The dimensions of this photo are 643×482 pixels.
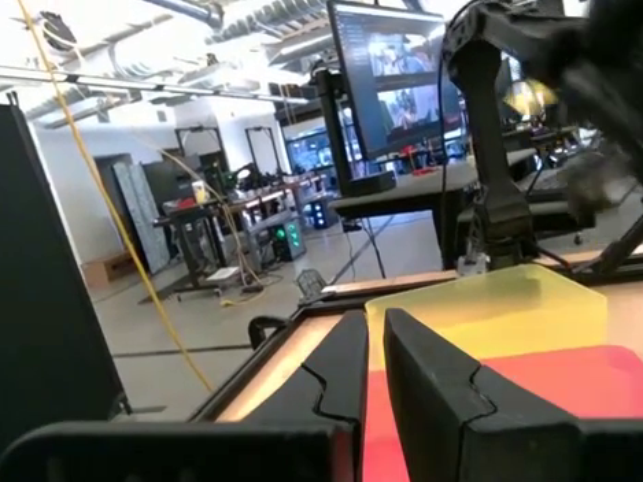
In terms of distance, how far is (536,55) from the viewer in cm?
41.1

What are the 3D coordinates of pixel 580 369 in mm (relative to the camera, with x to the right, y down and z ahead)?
(226, 112, 379)

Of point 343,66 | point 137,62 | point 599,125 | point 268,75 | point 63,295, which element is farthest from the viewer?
point 268,75

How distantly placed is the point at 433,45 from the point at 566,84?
127.9 cm

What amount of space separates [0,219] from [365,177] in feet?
6.102

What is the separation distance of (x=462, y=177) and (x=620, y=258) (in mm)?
643

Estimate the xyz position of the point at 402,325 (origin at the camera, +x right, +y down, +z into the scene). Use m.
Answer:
(0.017, 0.018, 0.095)

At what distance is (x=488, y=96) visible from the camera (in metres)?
0.651

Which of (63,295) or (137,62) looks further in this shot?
(137,62)

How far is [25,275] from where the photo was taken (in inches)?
88.18

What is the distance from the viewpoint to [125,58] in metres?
4.846

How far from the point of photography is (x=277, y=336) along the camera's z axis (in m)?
0.761

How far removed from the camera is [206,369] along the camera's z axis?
9.780 ft

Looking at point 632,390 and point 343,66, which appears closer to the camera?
point 632,390

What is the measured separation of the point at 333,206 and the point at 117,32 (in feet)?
14.397

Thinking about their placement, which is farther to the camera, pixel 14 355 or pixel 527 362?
pixel 14 355

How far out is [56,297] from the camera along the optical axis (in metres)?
2.397

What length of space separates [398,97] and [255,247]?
12.823ft

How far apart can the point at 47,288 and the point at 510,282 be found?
8.061 feet

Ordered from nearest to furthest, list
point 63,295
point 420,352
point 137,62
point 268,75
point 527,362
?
1. point 420,352
2. point 527,362
3. point 63,295
4. point 137,62
5. point 268,75

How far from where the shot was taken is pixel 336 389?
66mm

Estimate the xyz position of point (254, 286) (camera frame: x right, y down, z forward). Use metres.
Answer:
(-0.701, 0.482, 4.674)

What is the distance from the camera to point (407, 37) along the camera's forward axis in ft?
4.628
